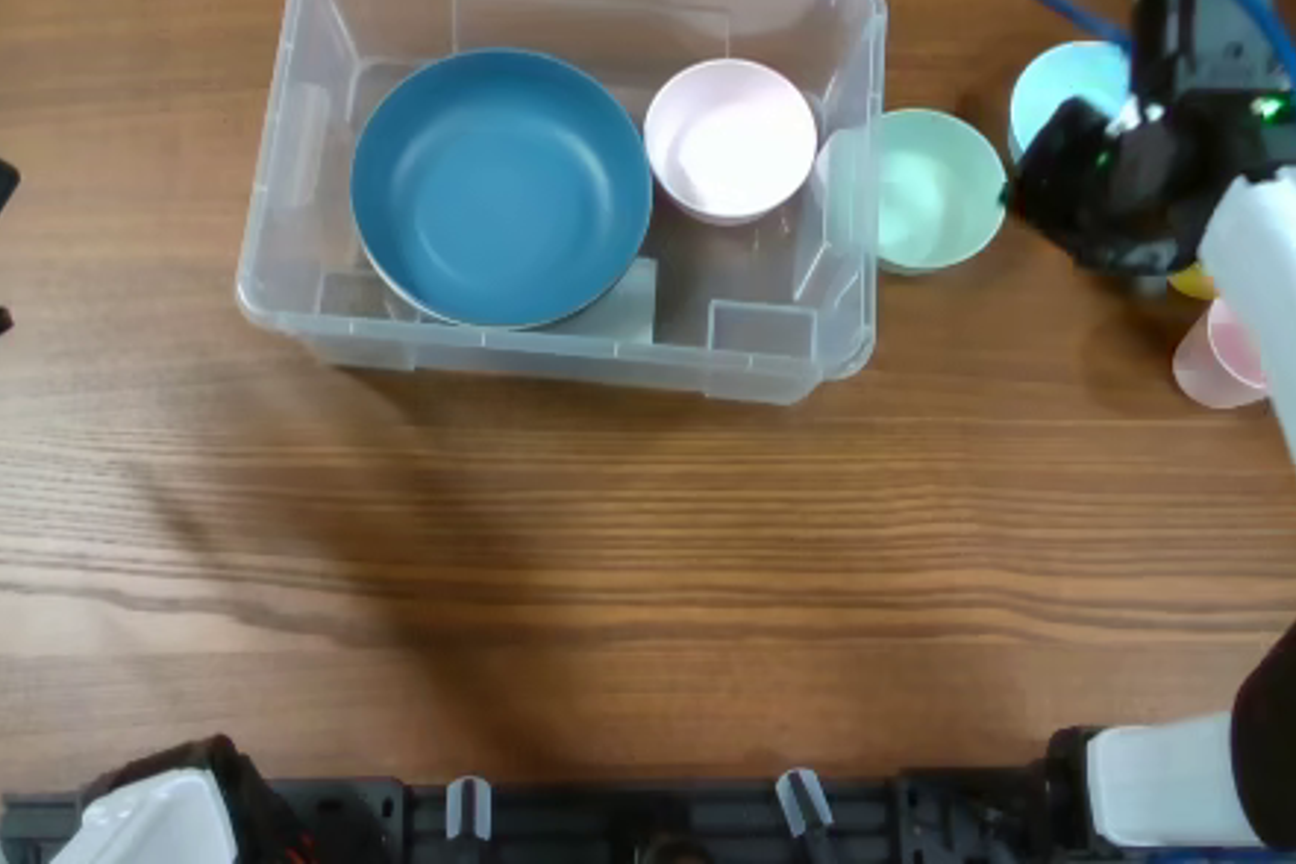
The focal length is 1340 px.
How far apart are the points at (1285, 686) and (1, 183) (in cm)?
59.0
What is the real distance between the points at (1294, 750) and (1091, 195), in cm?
32.7
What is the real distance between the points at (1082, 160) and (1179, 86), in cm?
11.8
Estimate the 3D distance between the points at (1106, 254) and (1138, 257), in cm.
1.8
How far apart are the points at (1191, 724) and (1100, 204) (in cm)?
26.0
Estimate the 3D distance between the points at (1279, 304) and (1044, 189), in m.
0.227
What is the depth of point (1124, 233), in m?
0.692
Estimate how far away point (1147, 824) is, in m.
0.625
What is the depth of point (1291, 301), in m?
0.509
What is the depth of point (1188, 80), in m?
0.611
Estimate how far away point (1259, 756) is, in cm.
47.9
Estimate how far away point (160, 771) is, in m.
0.673
